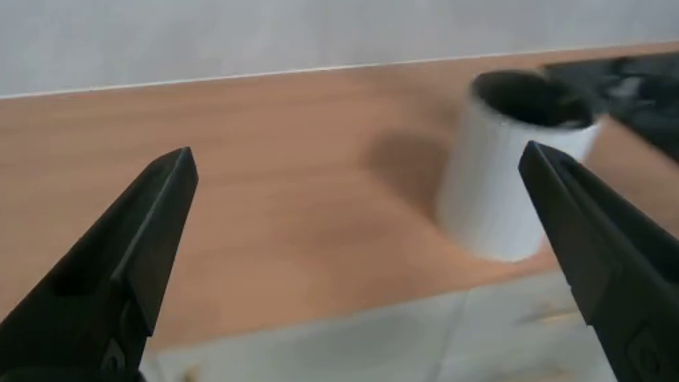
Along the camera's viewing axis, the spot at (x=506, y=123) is 0.439m out.
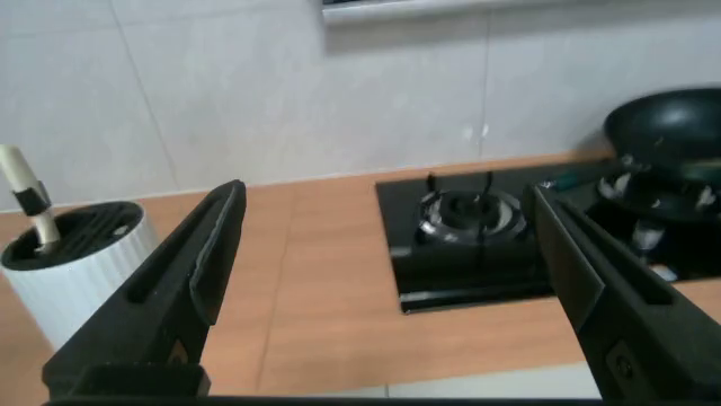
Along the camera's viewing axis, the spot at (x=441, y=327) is 0.486m out.
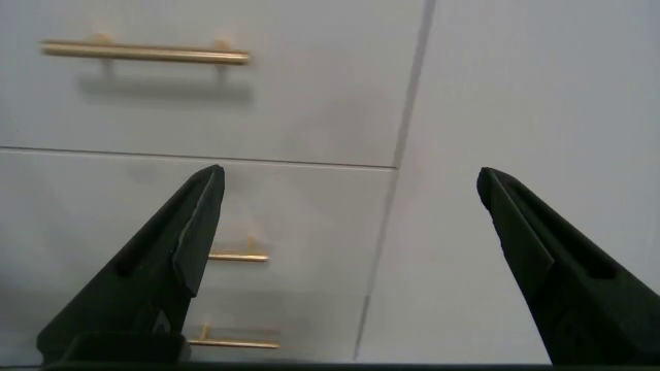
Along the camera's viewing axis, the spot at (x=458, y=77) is 0.277m out.
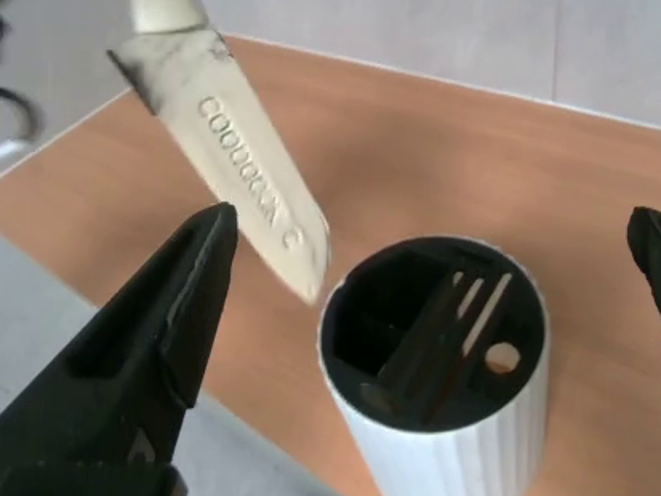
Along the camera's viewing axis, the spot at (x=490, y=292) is 0.339m out.
